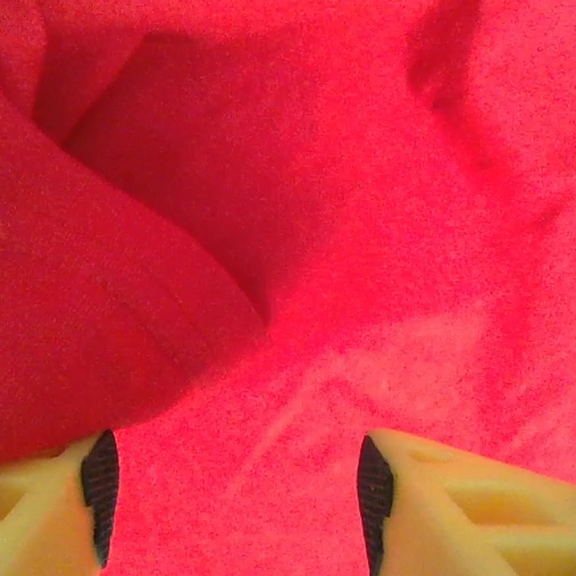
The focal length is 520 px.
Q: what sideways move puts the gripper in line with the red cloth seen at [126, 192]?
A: Approximately 2.2 cm left.
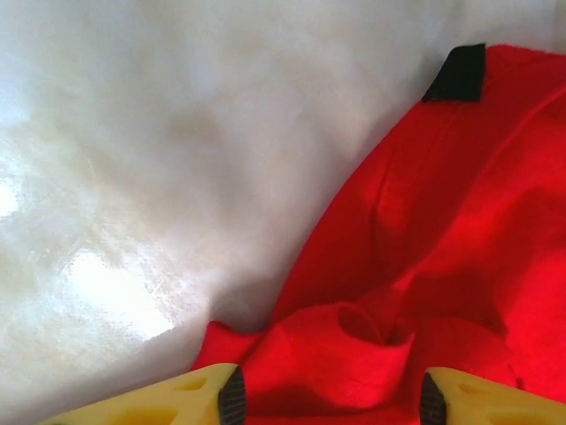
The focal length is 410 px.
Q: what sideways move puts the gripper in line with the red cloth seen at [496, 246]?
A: Approximately 5.8 cm right.
